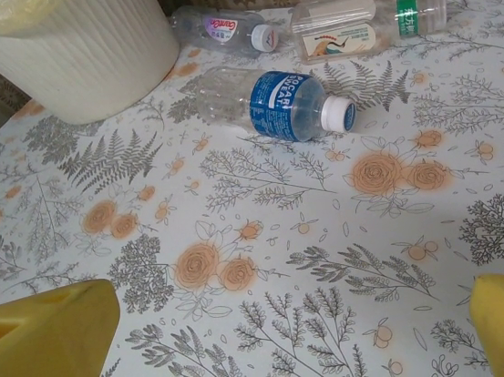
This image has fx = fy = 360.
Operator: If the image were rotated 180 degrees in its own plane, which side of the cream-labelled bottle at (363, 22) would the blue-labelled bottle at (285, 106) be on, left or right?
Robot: right
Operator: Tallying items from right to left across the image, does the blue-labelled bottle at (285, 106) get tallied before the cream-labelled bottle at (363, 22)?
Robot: no
